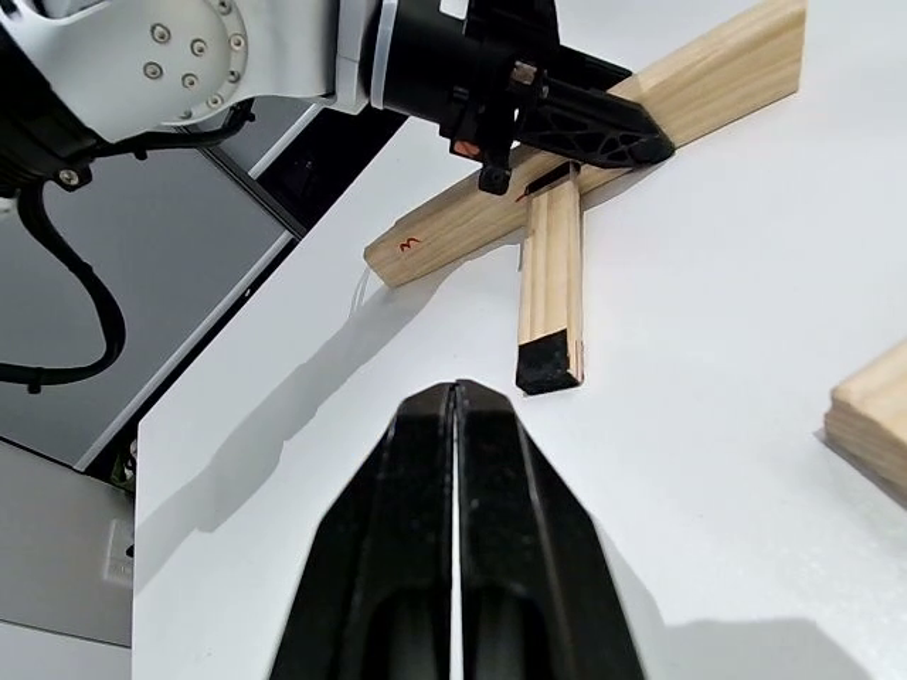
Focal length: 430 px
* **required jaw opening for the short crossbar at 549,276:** 0.030 m
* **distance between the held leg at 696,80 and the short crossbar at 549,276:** 0.108 m
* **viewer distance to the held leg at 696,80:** 0.192 m
